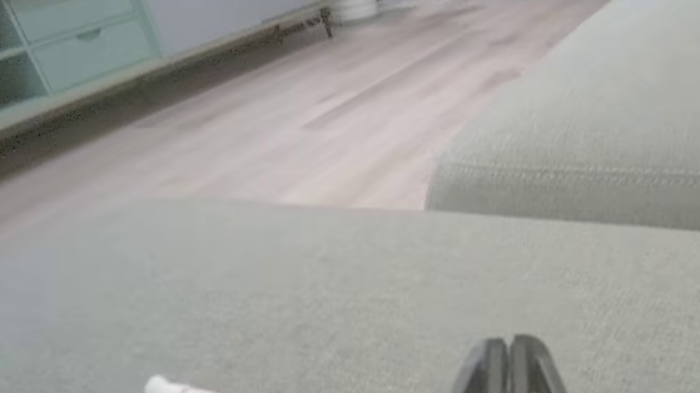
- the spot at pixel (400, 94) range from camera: 211 cm
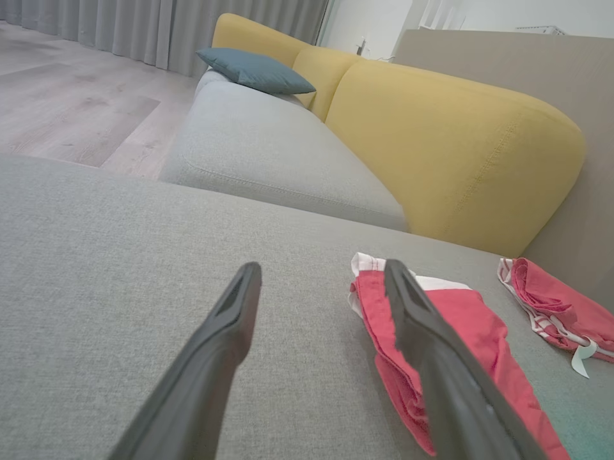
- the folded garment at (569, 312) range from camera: 35 cm
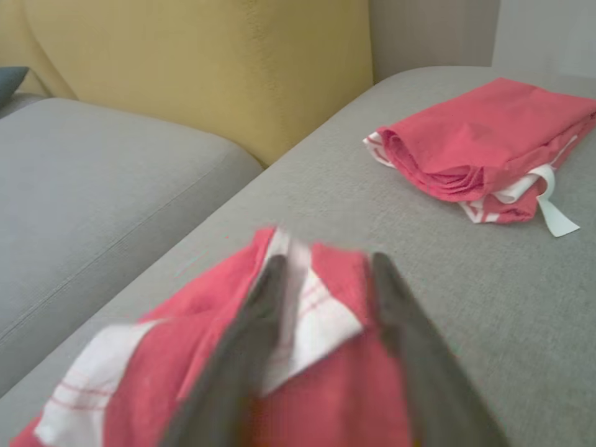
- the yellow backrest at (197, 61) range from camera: 54 cm
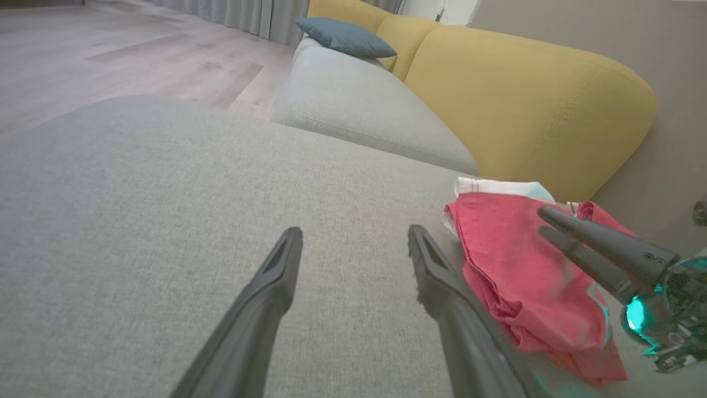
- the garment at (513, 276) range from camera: 23 cm
